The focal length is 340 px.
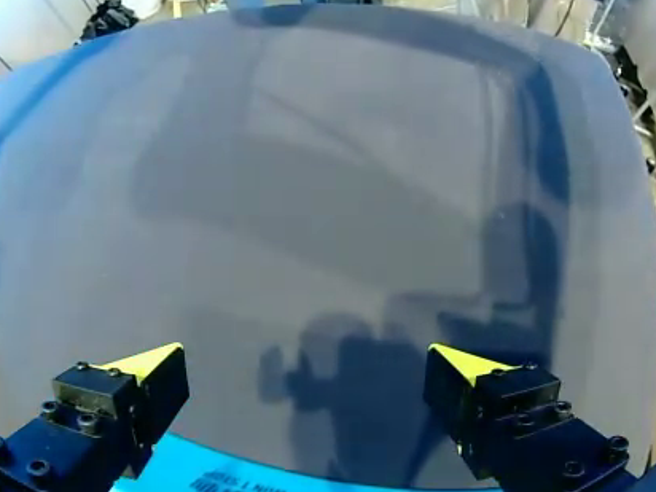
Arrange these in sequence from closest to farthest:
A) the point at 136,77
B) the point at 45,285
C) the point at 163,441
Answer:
the point at 163,441 → the point at 45,285 → the point at 136,77

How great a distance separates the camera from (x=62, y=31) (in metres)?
1.45

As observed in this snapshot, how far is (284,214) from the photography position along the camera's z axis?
13.72 inches

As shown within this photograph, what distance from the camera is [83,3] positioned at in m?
1.47

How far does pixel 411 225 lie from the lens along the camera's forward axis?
13.09 inches

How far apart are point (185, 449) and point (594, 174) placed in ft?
1.85

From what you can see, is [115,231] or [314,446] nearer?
[314,446]

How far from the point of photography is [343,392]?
291 millimetres

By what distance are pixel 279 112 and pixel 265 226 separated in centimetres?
15.2

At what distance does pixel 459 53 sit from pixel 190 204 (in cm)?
41.8

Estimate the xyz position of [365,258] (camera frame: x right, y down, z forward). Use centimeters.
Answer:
(3.6, 1.3, 32.7)

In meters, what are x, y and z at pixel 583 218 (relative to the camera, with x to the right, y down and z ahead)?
(0.304, -0.026, 0.314)

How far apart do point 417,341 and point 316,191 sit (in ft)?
0.60

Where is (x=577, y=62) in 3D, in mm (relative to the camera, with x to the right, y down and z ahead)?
(425, -292, 384)

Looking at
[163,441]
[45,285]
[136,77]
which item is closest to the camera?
[163,441]

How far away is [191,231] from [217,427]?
0.21 m

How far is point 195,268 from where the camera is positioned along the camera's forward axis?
1.111 ft

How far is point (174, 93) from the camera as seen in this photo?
0.42 metres

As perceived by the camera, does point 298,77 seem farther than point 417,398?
Yes

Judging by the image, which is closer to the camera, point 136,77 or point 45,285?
point 45,285

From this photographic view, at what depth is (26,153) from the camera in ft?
1.44

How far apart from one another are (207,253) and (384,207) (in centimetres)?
19.2

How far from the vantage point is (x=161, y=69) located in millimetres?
445
